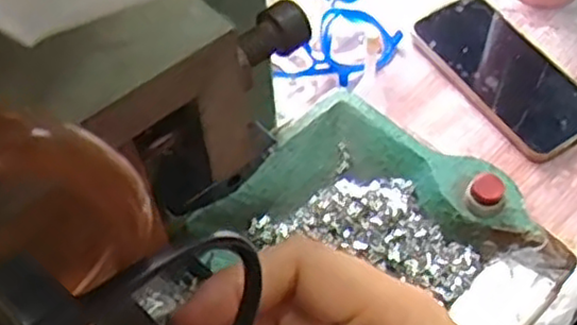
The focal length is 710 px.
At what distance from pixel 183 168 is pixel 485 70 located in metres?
0.29

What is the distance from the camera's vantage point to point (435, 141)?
53.6 cm

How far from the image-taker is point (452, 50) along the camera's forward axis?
566 millimetres

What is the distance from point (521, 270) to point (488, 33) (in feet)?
0.82

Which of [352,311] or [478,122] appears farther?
[478,122]

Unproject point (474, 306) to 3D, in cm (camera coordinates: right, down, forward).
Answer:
(10.2, 7.9, 37.8)

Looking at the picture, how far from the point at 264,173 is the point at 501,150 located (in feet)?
0.63

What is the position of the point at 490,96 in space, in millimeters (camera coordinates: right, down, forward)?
(157, -52, 541)

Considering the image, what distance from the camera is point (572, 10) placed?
0.61 metres

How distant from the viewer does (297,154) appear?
1.454 ft

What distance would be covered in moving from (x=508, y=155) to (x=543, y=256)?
143 millimetres

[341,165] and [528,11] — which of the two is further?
[528,11]

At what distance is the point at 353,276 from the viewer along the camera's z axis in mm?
225

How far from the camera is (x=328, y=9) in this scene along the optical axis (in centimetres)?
58.2

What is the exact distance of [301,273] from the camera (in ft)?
0.74

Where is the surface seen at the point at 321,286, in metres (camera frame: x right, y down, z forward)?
(0.011, 0.039, 0.223)

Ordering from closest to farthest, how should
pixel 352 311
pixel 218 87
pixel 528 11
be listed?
pixel 218 87 → pixel 352 311 → pixel 528 11

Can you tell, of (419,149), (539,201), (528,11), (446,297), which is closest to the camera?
(446,297)

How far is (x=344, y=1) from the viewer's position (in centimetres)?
59.1

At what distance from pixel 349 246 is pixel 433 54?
223 millimetres

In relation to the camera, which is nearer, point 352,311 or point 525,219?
point 352,311

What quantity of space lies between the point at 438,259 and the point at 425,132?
165 millimetres

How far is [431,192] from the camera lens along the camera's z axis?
42.1 centimetres
